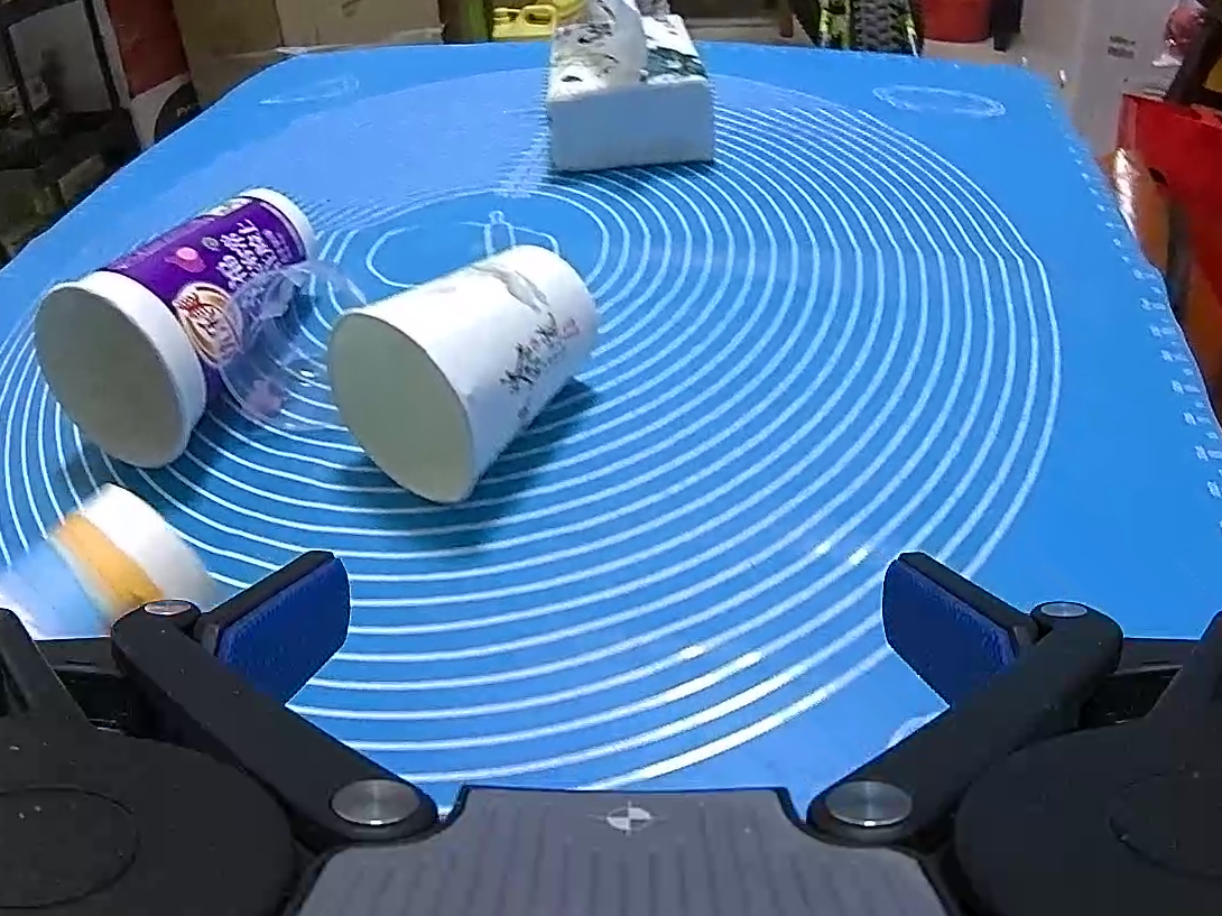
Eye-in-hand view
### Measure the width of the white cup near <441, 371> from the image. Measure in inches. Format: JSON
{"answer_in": 2.3}

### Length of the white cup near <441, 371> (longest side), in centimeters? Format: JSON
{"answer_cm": 9.4}

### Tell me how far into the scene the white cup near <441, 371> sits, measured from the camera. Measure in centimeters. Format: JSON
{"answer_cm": 23.7}

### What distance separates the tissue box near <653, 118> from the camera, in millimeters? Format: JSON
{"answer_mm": 440}

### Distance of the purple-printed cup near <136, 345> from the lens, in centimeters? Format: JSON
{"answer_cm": 25.7}

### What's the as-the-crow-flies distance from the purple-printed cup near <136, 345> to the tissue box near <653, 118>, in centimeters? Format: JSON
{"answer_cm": 28.9}

